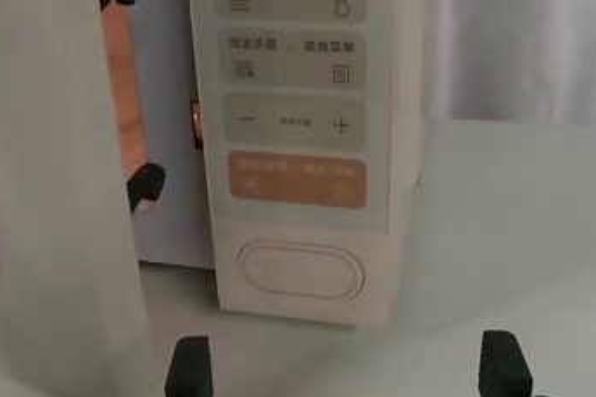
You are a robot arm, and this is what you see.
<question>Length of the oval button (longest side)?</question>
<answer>5.7 cm</answer>
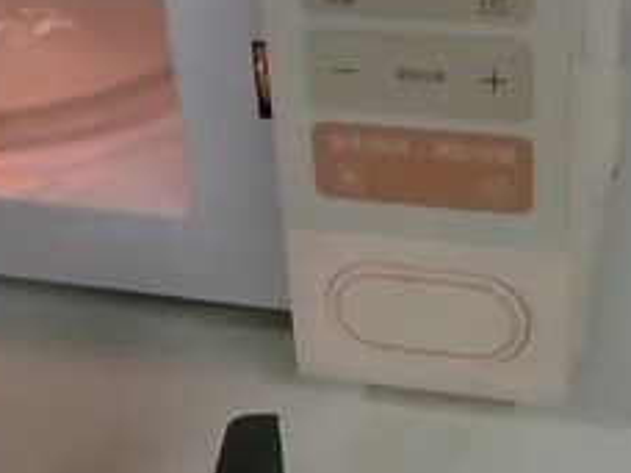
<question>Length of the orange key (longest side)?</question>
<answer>5.9 cm</answer>
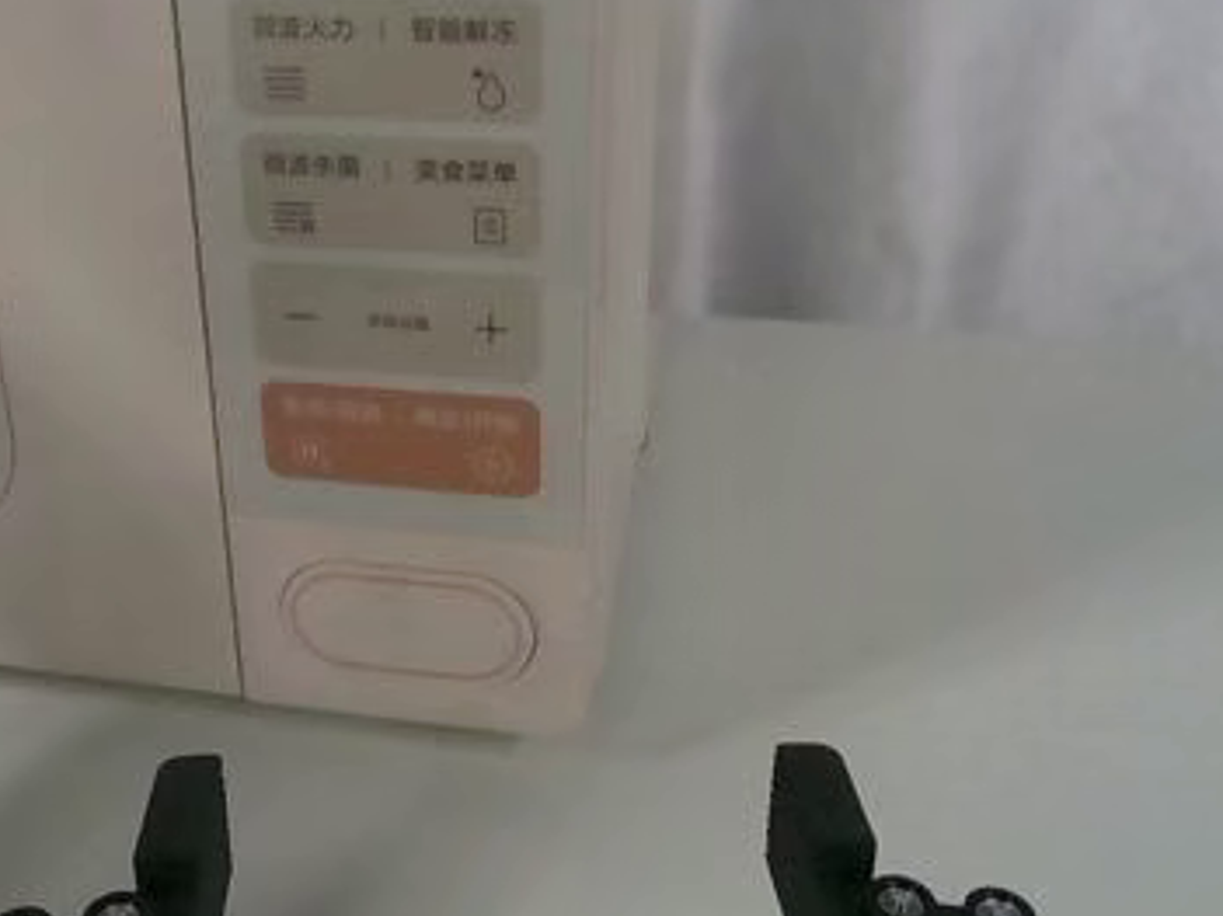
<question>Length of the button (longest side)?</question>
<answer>5.8 cm</answer>
